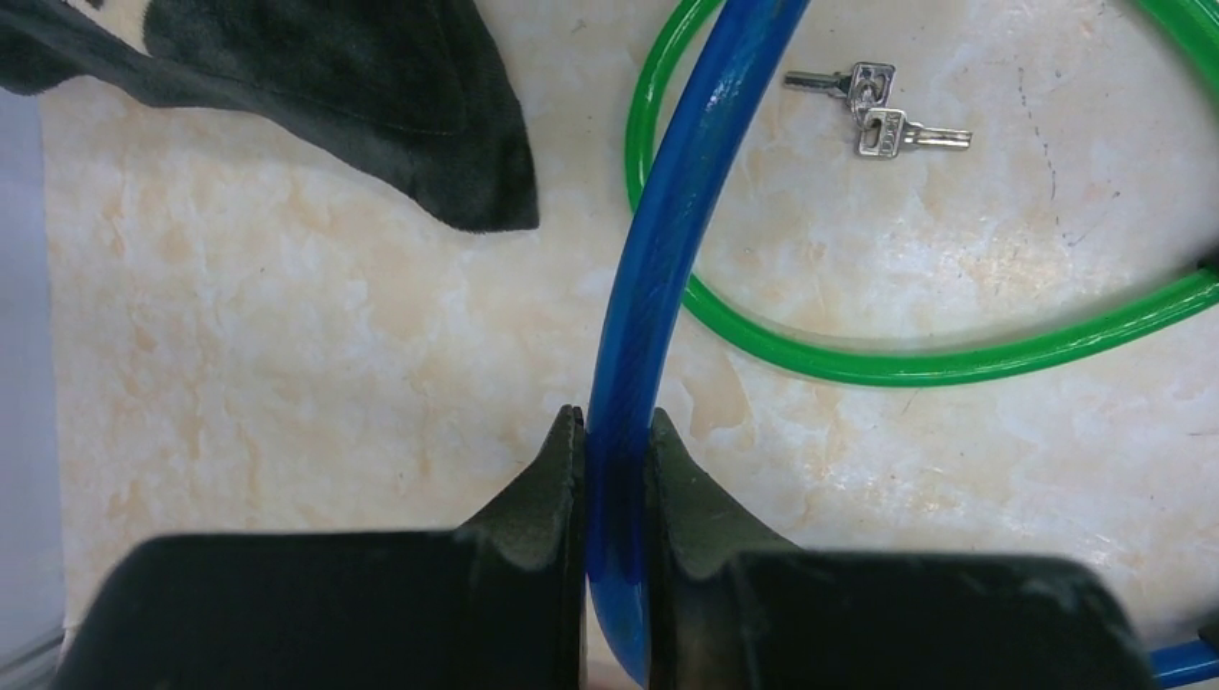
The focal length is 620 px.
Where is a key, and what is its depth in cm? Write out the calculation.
Location: (890, 132)
Endpoints: (862, 130), (971, 142)
Apparent span = sqrt((971 - 862)^2 + (142 - 130)^2) = 110 px
Actual span: about 4.0 cm
Depth = focal length * actual span / apparent span = 620 * 4.0 / 110 = 22.5 cm
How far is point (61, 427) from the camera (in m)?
0.45
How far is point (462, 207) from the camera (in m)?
0.27
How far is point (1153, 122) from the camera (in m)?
0.21
